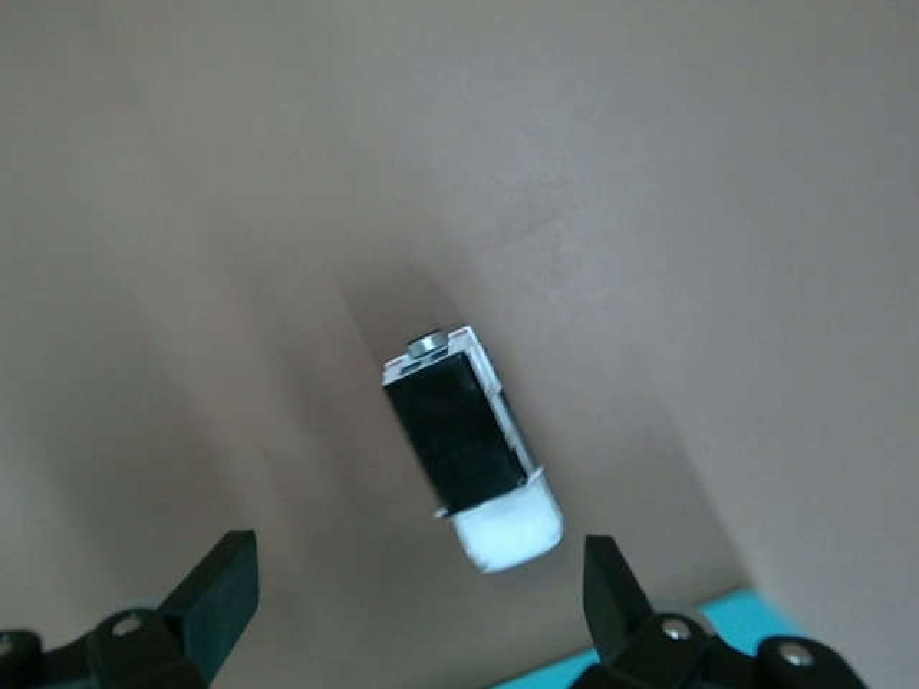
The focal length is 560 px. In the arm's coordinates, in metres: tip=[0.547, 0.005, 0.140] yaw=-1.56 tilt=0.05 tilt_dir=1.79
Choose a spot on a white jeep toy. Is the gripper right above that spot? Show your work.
White jeep toy: pixel (468, 450)
Spot straight below the gripper: (446, 453)
Error right in the picture ≈ 0.010 m
Error up in the picture ≈ 0.002 m
Picture right, in the arm's axes = (cos(yaw), sin(yaw)) = (cos(-1.56), sin(-1.56)) = (0.011, -1.000)
Picture up, in the arm's axes = (-sin(yaw), cos(yaw)) = (1.000, 0.011)
Move = error right × picture right + error up × picture up = 0.010 × (0.011, -1.000) + 0.002 × (1.000, 0.011) = (0.002, -0.010) m
Target = tip + move = (0.547, 0.005) + (0.002, -0.010) = (0.549, -0.005) m
Length of the move = √(0.002² + (-0.010)²) = 0.010 m
Lined up (within 0.02 m)? 0.010 < 0.02, so yes
